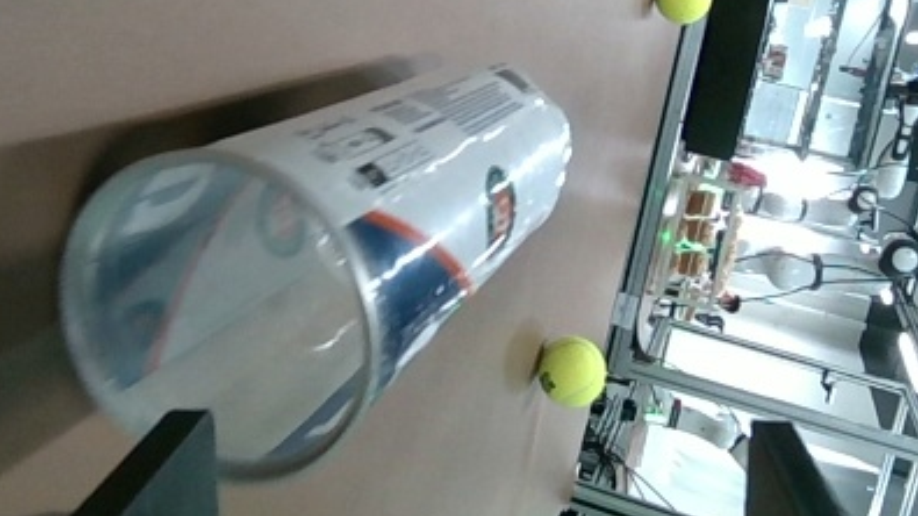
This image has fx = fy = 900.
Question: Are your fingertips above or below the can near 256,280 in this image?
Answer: below

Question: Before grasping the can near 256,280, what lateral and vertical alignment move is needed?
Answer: 2.4 inches left, then 0.8 inches up

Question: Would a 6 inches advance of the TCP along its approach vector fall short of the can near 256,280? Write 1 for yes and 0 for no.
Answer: 0

